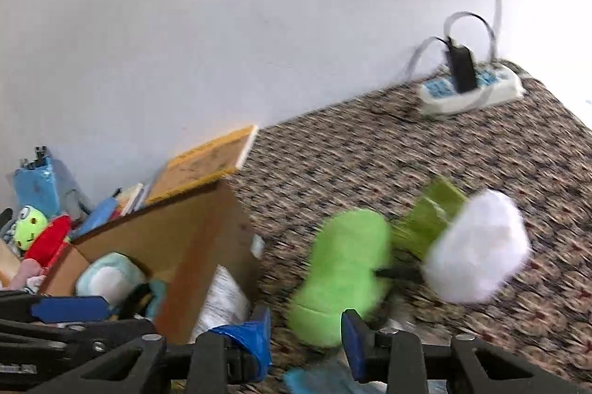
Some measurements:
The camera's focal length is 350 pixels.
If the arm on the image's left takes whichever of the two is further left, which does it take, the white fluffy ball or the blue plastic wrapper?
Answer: The blue plastic wrapper.
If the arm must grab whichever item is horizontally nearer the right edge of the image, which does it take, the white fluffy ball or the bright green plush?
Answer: The white fluffy ball.
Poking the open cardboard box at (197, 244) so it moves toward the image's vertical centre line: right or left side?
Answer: Left.
